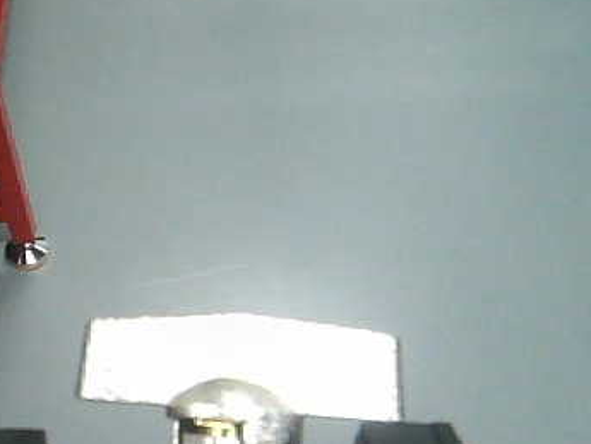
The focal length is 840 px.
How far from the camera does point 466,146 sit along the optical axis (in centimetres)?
169.9

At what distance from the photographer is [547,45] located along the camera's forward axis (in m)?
1.918

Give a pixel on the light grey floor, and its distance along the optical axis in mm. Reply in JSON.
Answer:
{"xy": [429, 88], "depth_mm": 1804}

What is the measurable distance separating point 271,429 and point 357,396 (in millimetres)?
39

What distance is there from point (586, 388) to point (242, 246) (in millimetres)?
596

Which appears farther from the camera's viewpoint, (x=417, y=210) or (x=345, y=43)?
(x=345, y=43)

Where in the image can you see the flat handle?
[242,367]

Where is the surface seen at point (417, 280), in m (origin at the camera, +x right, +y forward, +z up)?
(0.206, 1.485, -0.100)

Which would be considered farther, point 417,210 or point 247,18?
point 247,18

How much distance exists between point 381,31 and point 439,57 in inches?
5.62

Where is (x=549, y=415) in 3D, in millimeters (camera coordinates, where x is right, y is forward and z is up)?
(384, 1357, -297)

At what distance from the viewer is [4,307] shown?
139.8 centimetres

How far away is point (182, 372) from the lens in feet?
0.672

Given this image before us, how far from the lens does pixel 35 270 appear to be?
145.1cm

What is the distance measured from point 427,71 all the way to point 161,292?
30.84 inches

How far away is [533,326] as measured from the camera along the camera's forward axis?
1448mm

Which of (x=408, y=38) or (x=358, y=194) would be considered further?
(x=408, y=38)

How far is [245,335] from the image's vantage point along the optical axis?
208 mm

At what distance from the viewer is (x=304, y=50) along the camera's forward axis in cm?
185.9
